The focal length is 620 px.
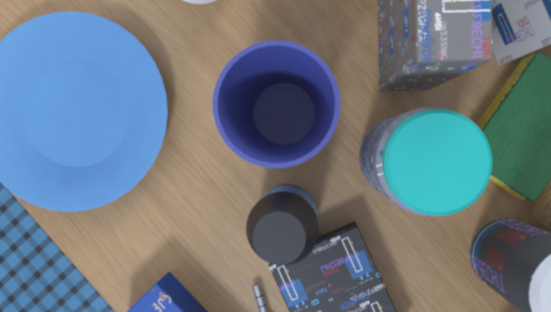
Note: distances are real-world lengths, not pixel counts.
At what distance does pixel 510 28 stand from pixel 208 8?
220 mm

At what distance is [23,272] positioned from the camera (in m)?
1.238

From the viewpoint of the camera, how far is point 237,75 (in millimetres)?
384

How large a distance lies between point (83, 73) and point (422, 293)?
0.310 meters

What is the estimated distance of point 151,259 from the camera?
480mm

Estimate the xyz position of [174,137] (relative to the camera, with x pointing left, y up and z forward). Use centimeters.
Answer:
(7.8, 1.5, 47.8)

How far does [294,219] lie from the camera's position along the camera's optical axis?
34.9cm

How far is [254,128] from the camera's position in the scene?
45.9 cm

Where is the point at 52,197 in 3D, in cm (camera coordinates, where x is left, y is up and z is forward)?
(16.9, -3.2, 46.7)

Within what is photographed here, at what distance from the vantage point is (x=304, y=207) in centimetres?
38.0

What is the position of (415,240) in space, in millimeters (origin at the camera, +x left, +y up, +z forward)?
(-106, -64, 469)

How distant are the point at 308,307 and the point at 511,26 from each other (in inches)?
9.39

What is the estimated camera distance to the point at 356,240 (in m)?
0.442

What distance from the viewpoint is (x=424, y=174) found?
32.3cm

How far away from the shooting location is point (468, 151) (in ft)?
1.056
